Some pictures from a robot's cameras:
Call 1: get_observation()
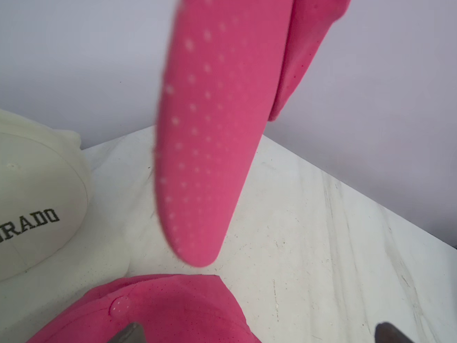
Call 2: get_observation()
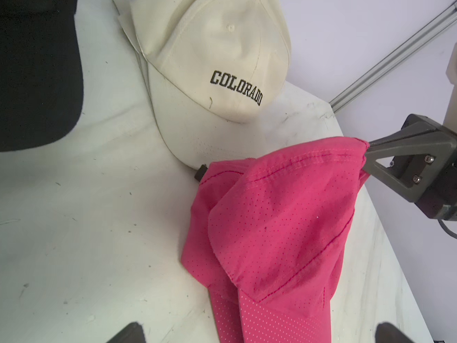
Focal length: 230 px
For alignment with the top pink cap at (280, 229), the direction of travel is right.
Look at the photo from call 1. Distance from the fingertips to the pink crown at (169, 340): 14.2cm.
